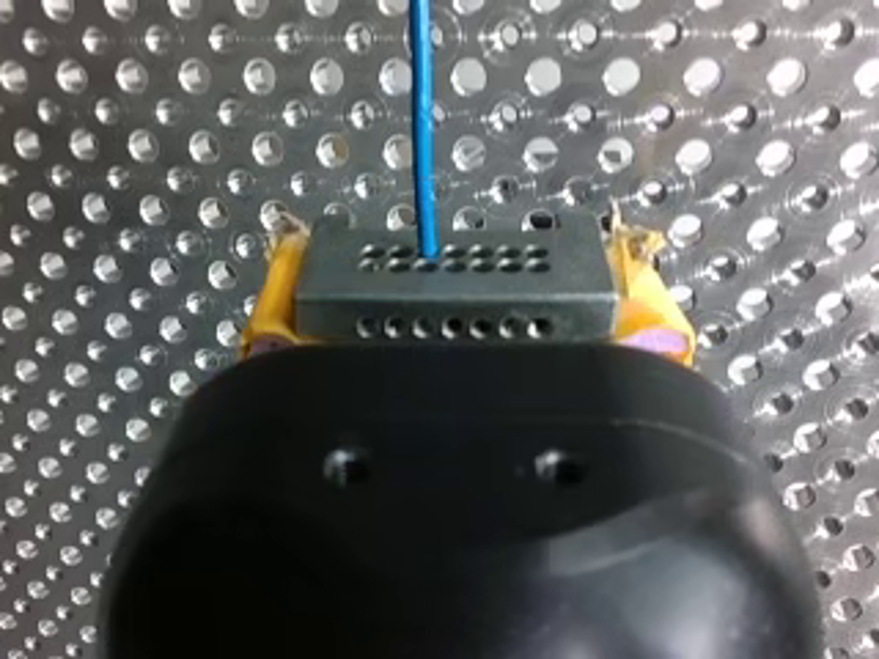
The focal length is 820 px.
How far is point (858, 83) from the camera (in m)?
0.203
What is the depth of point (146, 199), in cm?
25.8
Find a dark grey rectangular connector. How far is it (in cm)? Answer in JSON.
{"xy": [515, 284], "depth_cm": 11.1}
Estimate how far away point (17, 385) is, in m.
0.299
